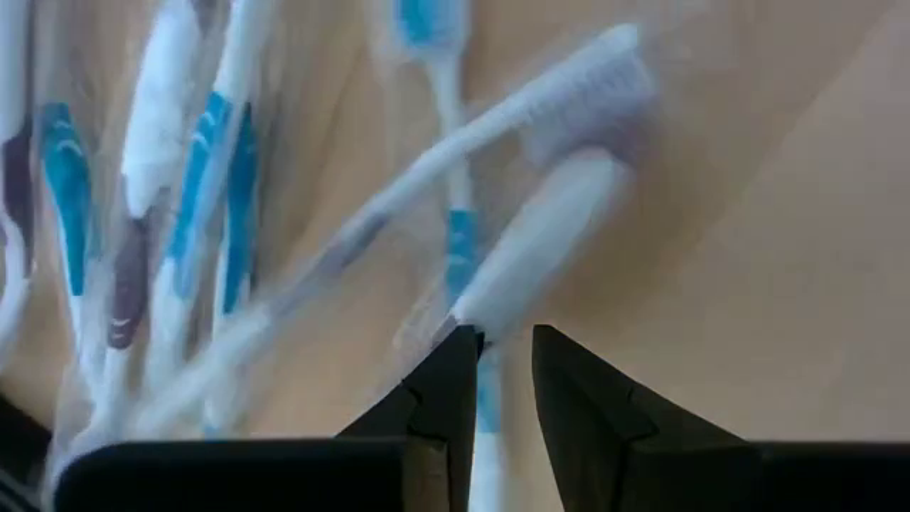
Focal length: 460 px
**Give the end-effector-frame move to the white handle at (533,249), all three parts. (Unit: inches)**
0.3 inches to the right, 0.8 inches up and 0.4 inches forward

